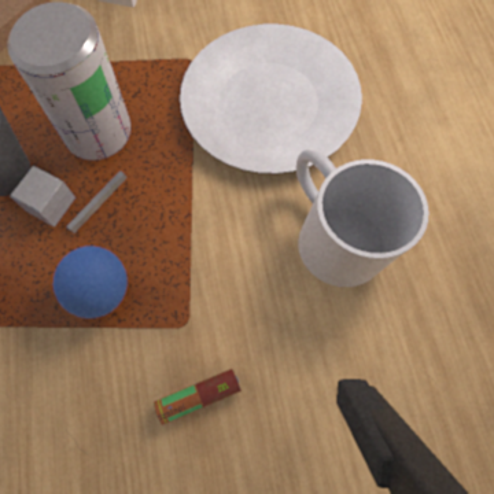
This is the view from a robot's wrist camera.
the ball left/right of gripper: left
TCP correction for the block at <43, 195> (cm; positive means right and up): [-13, 1]
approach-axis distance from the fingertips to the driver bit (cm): 29
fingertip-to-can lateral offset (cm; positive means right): -8
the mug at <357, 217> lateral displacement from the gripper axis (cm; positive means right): 14
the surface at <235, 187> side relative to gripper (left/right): right
